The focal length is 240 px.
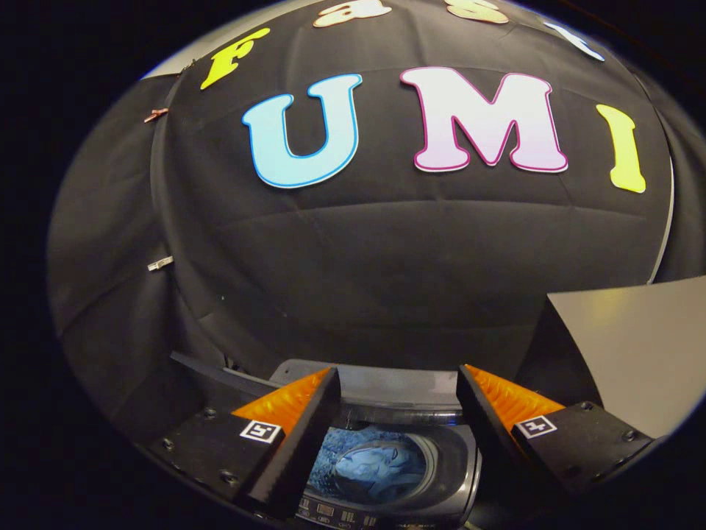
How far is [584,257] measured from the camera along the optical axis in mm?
389

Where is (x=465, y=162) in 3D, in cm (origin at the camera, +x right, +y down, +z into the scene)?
(22.0, -24.8, 41.5)

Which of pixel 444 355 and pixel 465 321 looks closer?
pixel 465 321

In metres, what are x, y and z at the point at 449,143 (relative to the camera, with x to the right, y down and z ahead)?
(0.184, -0.291, 0.409)

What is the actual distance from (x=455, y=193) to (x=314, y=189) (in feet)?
1.04

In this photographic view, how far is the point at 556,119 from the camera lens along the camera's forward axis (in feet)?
0.94

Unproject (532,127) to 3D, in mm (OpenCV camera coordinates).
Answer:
(358, -354, 326)

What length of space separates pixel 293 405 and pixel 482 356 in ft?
2.28

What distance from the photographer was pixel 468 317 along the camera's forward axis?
55.9 centimetres

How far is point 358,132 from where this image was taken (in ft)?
1.49

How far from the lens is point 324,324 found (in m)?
0.70

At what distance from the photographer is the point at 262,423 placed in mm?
72

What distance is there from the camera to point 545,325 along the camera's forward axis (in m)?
0.17

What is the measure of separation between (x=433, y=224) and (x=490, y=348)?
1.489 ft

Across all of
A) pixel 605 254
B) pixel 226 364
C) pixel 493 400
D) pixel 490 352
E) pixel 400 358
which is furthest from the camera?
pixel 226 364

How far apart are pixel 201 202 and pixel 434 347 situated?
2.913 feet

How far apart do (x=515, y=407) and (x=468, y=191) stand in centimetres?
47.6

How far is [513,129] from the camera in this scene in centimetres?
34.6

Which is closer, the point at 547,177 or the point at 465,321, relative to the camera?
the point at 547,177

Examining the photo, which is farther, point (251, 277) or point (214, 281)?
point (214, 281)

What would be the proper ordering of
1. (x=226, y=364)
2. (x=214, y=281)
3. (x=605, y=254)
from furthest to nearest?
1. (x=226, y=364)
2. (x=214, y=281)
3. (x=605, y=254)

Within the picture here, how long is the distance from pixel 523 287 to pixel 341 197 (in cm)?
50.1

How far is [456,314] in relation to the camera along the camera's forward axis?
566mm
